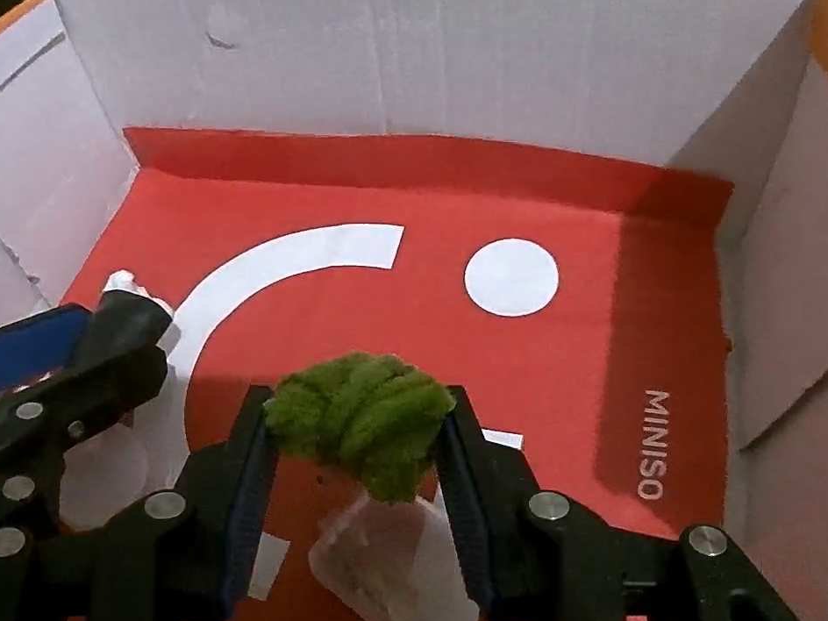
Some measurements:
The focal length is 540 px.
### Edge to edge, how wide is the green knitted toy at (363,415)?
Roughly 33 millimeters

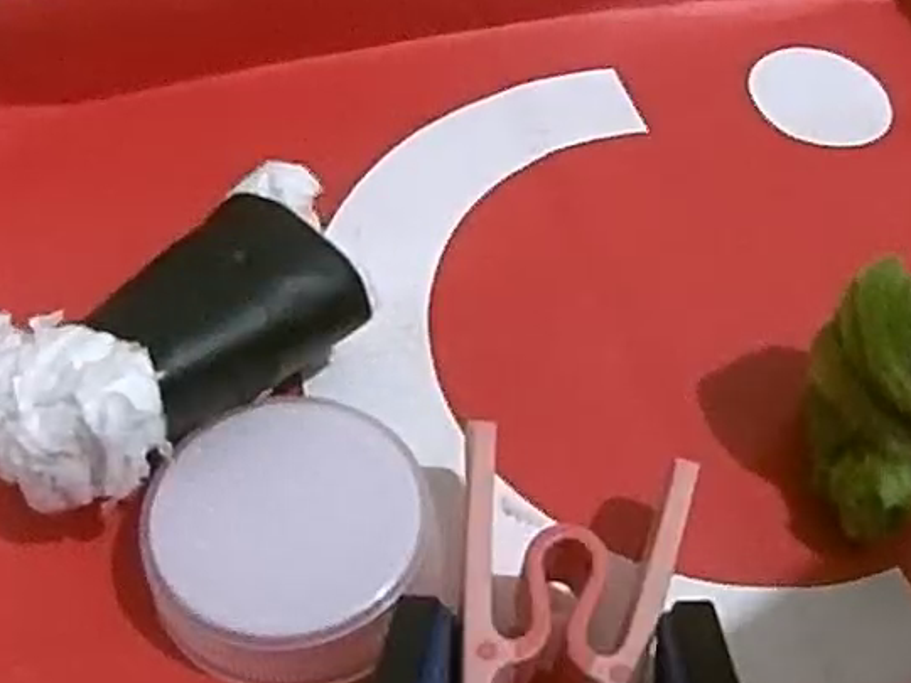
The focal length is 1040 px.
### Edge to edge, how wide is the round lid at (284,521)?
Roughly 37 millimeters

